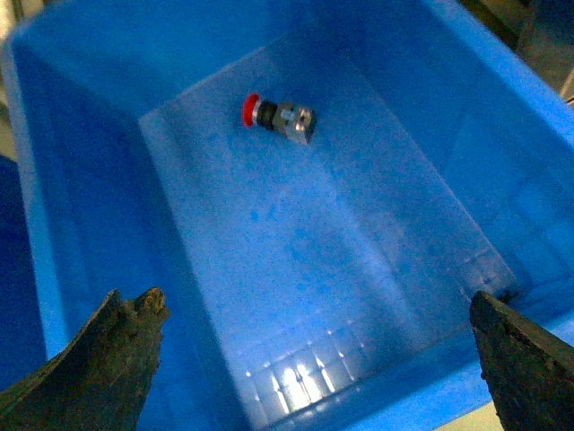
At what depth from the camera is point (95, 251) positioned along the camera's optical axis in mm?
293

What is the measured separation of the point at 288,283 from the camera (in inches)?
14.06

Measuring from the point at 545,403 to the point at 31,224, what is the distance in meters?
0.31

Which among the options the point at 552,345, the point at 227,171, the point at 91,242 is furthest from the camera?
the point at 227,171

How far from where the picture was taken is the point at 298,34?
0.47m

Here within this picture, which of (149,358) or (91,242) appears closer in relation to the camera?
(149,358)

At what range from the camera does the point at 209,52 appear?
0.45m

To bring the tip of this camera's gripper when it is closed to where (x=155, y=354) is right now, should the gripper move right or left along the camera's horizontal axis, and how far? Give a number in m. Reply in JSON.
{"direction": "left", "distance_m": 0.043}

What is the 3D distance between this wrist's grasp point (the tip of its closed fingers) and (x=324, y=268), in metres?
0.26

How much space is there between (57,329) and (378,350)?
0.25 m

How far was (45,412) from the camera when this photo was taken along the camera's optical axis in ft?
0.20

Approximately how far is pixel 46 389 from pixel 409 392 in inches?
6.35

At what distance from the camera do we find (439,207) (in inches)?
13.53

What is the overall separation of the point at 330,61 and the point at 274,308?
30.5cm

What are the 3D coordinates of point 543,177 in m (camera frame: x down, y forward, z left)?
(-0.026, 0.215, -0.156)

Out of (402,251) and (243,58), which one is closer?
(402,251)

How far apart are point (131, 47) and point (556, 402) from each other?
46.5 cm

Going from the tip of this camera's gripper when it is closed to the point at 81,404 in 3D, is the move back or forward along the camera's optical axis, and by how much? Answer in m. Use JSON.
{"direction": "back", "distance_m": 0.032}

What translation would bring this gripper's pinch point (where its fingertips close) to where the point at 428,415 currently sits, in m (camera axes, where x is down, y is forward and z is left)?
(0.068, 0.064, -0.058)

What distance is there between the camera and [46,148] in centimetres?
30.8

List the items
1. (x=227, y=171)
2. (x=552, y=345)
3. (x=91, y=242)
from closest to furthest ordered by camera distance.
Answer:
(x=552, y=345) < (x=91, y=242) < (x=227, y=171)

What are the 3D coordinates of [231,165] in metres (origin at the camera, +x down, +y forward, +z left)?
(-0.065, 0.431, 0.067)

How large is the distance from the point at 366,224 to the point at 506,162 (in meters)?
0.14

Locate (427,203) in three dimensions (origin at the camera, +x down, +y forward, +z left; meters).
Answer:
(-0.016, 0.349, -0.137)

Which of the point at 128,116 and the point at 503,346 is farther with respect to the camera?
the point at 128,116

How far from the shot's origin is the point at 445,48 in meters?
0.25

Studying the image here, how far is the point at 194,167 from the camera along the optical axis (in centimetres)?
44.5
